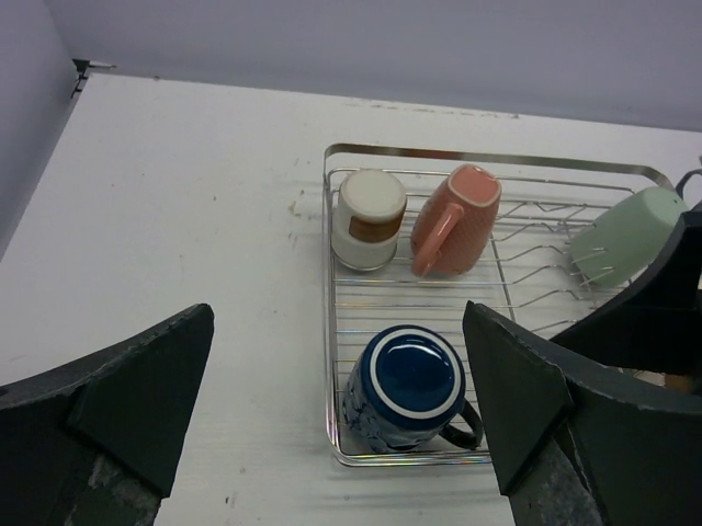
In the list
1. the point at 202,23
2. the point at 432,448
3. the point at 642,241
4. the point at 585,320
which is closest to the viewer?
the point at 585,320

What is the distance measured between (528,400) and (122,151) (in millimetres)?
580

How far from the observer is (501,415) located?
0.371 feet

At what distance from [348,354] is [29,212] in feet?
1.268

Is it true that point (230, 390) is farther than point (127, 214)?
No

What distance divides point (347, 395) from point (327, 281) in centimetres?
14.1

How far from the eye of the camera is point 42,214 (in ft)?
1.540

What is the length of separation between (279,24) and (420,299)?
43.6cm

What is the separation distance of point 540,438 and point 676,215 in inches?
17.56

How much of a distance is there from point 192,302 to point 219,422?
12.7cm

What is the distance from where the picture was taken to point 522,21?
1.998 ft

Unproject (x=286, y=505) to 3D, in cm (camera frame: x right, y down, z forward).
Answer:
(-6.0, 20.1, 35.6)

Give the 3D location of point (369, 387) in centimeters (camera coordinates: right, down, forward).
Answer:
(0.8, 8.7, 30.9)

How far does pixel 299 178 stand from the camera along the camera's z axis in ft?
1.824

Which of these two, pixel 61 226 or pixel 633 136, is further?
pixel 633 136

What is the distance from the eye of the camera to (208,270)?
0.464 metres

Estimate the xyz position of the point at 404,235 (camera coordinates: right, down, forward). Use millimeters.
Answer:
(57, -39, 529)

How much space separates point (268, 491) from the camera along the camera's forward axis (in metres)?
0.359

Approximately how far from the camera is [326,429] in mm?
392

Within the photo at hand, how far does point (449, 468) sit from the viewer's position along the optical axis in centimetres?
38.9

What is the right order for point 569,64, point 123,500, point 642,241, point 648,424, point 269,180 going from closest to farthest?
point 648,424, point 123,500, point 642,241, point 269,180, point 569,64

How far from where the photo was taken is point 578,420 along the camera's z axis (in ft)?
0.257

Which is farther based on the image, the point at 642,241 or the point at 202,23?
the point at 202,23
